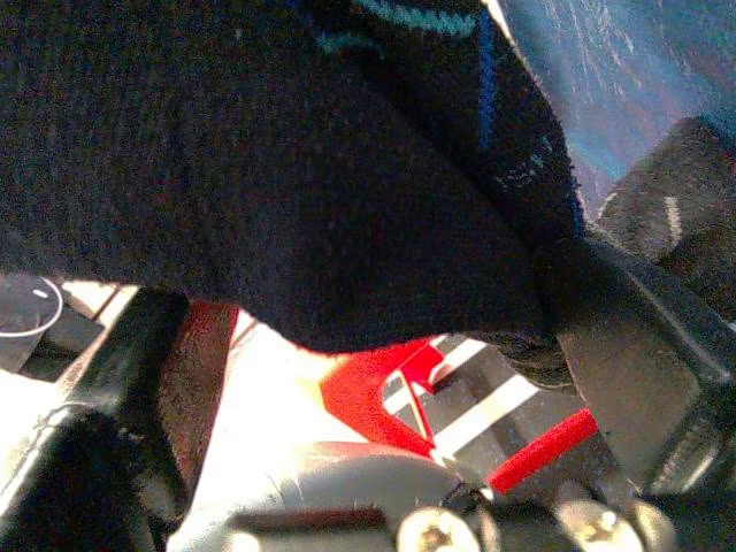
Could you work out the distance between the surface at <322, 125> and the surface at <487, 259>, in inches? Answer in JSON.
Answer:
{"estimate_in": 1.4}
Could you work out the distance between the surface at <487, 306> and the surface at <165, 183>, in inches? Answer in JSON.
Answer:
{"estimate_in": 2.1}
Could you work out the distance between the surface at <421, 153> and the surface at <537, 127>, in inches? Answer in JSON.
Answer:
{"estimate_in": 0.9}
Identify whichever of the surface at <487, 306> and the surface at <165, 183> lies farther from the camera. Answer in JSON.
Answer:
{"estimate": "surface at <487, 306>"}
